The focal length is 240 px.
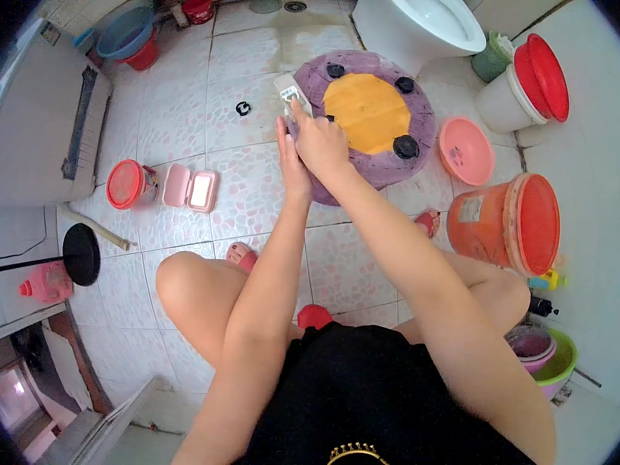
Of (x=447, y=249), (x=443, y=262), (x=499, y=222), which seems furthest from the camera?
(x=447, y=249)

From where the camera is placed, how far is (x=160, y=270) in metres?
0.28

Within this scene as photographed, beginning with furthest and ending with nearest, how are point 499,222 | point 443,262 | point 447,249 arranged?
point 447,249
point 499,222
point 443,262

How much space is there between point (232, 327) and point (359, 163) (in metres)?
0.34

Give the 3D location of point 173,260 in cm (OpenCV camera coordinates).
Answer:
(-19.5, 3.9, 29.9)

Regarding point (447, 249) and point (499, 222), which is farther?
point (447, 249)

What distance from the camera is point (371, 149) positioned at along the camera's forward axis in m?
0.42

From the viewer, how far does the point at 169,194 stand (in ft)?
2.22

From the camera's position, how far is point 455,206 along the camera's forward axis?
765mm

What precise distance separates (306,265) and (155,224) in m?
0.53

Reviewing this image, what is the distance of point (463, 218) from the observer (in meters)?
0.69

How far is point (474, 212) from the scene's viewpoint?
62.8 cm

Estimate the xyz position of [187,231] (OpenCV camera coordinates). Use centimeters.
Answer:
(-39.6, -0.6, 70.1)

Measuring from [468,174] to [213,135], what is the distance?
3.119 ft

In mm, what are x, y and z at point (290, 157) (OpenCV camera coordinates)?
(-32, -122, 373)

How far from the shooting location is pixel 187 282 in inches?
11.81

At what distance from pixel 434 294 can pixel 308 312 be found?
517 mm

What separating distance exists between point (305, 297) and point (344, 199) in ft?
1.63

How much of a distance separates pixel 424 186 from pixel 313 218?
1.401 feet

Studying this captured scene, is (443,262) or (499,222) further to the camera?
(499,222)

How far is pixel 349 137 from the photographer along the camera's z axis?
417 mm

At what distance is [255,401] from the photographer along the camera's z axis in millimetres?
206
